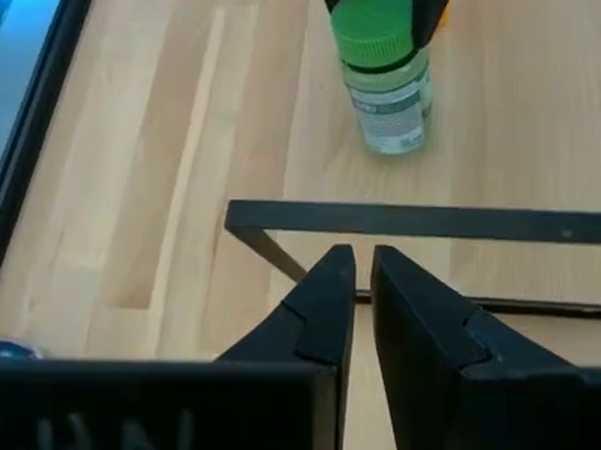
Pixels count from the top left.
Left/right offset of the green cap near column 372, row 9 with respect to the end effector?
Just about 1.5 cm right.
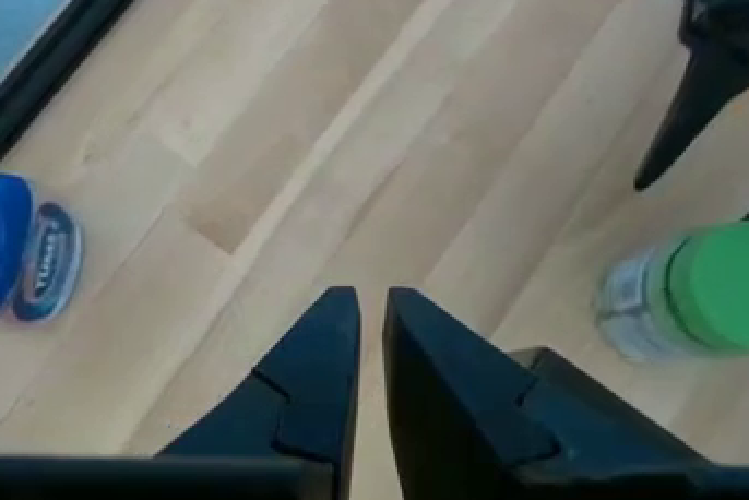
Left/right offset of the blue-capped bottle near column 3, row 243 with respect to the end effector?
Just about 14.7 cm left.
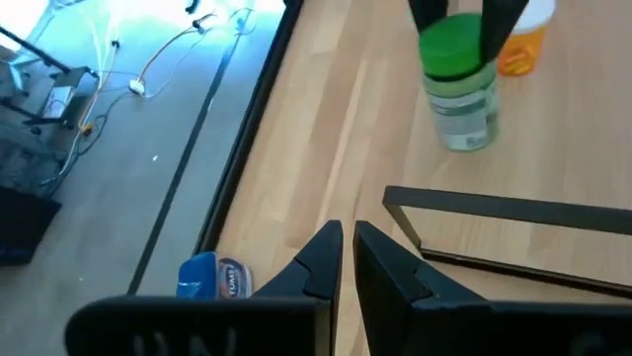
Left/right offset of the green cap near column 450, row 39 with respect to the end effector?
Just about 7.2 cm right.
